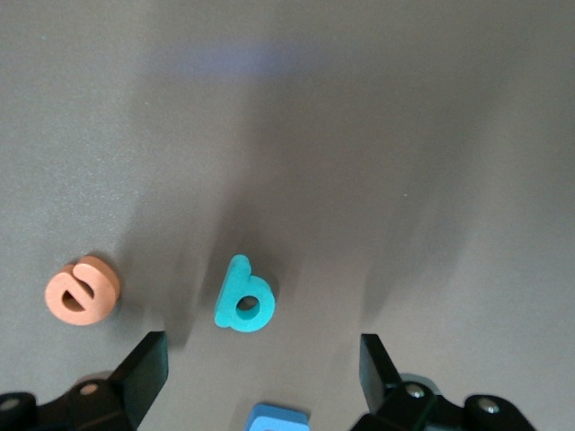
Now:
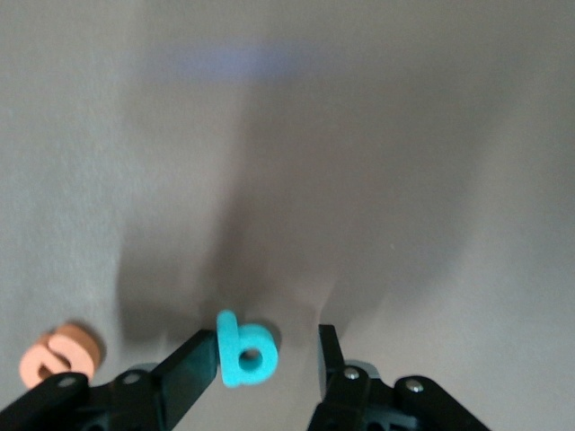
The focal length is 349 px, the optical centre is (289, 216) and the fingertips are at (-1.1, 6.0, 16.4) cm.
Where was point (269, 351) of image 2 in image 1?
[267, 302]
